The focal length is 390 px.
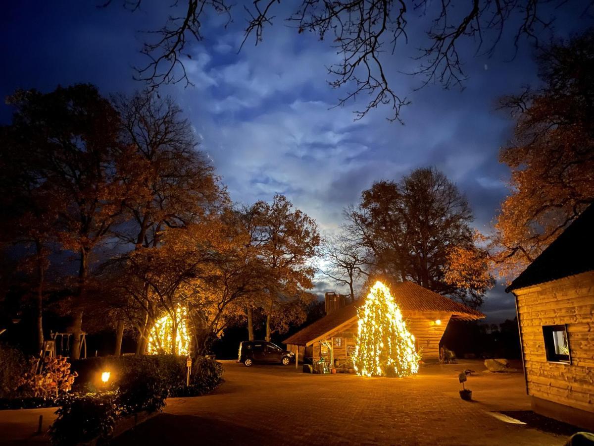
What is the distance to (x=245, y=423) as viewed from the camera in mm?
9062

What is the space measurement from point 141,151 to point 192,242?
6171mm

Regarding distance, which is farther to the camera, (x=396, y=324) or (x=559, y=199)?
(x=396, y=324)

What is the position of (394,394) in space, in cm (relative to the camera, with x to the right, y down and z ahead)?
(338, 594, 1362)

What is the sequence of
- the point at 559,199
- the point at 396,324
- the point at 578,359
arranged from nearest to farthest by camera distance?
the point at 578,359, the point at 559,199, the point at 396,324

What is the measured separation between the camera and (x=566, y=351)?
31.2ft

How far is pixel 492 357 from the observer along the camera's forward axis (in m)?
33.5

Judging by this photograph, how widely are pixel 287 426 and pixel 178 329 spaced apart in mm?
12184

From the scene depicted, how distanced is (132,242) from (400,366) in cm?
1554

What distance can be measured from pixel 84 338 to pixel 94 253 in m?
4.82

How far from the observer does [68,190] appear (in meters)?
18.1

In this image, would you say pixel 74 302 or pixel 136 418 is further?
pixel 74 302

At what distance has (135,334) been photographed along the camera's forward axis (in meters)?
27.5

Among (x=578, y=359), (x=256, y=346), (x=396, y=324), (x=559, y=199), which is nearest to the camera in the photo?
(x=578, y=359)

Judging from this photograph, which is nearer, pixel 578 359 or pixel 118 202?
pixel 578 359

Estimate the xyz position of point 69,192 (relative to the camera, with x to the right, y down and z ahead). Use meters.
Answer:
(-10.53, -1.43, 18.11)

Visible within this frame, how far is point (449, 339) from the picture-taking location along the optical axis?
37812mm

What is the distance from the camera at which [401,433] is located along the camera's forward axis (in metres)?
8.15

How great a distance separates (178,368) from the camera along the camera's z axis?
1521 centimetres

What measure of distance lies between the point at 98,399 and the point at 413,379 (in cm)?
1459

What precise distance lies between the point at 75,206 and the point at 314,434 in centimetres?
1604

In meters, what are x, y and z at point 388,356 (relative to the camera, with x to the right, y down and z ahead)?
(4.49, 6.53, 19.25)

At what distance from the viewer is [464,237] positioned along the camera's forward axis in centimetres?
3409
